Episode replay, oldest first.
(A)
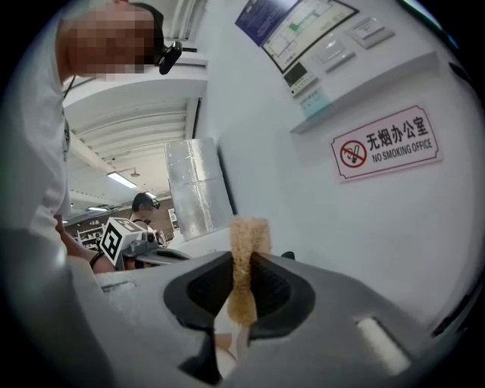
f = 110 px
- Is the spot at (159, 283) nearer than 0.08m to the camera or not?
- yes
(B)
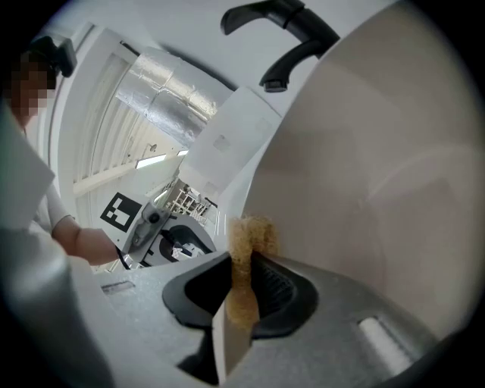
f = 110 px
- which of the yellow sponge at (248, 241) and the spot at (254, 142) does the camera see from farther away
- the spot at (254, 142)
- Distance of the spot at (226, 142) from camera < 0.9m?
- yes
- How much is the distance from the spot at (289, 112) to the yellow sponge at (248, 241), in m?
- 0.121m
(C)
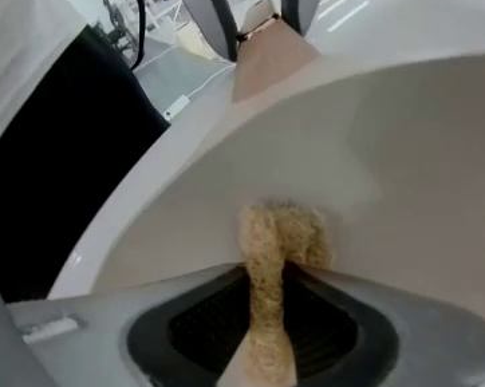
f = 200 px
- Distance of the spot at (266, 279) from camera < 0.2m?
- yes
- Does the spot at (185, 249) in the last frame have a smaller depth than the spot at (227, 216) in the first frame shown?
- yes
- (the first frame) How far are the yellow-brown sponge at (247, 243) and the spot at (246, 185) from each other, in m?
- 0.557m
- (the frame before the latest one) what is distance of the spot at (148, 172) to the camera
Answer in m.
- 3.068m
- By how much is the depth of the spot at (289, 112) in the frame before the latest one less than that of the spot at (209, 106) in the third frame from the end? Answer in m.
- 0.829m
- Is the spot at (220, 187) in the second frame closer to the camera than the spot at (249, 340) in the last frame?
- no
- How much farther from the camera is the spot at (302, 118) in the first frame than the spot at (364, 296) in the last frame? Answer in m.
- 0.187m
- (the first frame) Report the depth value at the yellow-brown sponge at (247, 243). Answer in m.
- 0.098m
